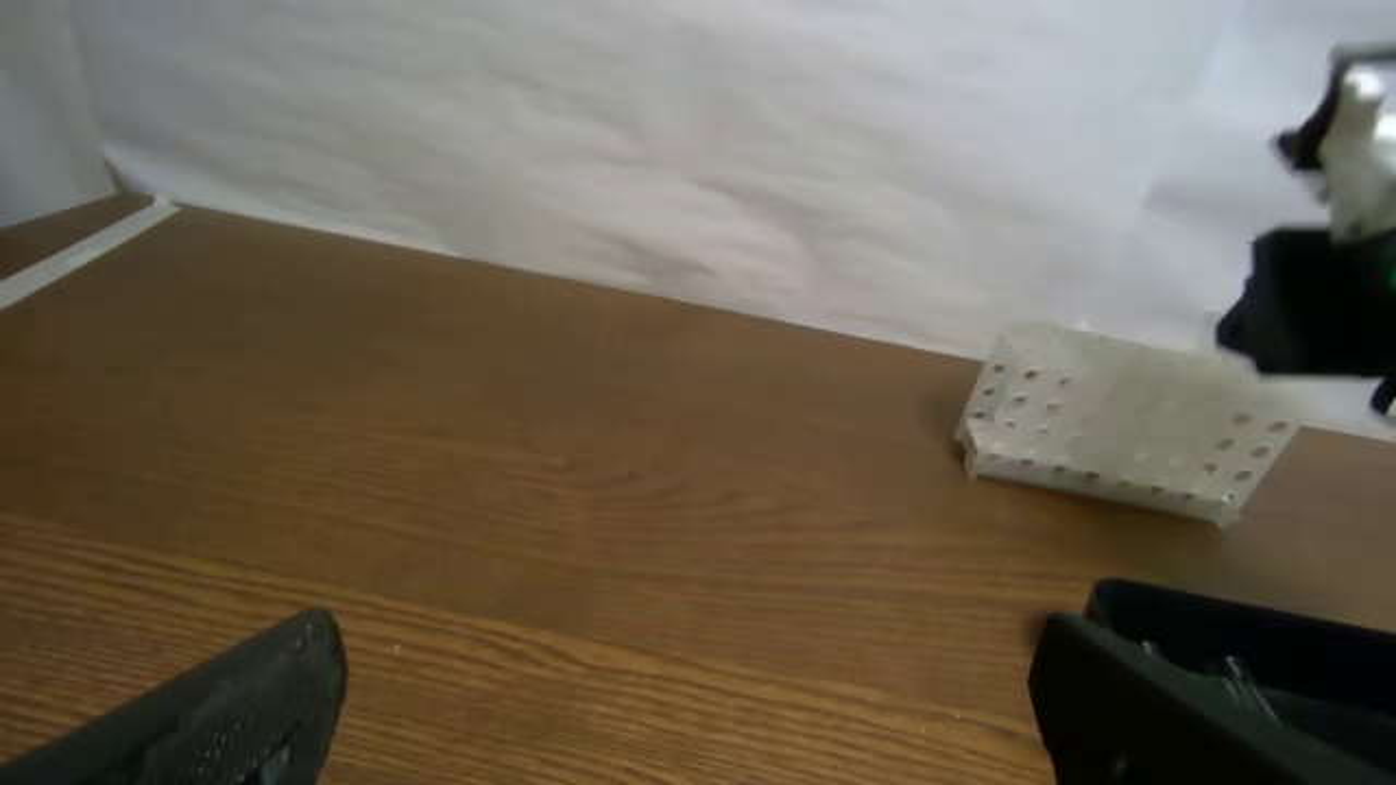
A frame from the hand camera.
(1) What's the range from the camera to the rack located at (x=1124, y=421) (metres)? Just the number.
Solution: 0.451
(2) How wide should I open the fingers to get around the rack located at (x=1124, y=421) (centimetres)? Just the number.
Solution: 10.5
